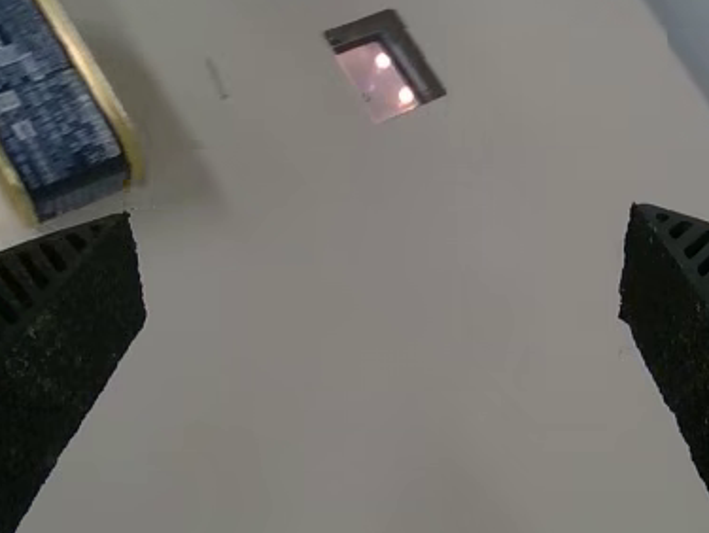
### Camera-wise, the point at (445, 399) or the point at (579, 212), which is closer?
The point at (445, 399)

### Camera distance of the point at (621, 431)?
15.6 inches

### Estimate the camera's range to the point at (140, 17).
14.9 inches

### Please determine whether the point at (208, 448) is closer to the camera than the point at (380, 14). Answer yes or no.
Yes

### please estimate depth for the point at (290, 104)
15.4 inches

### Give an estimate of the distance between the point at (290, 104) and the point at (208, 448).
7.0 inches

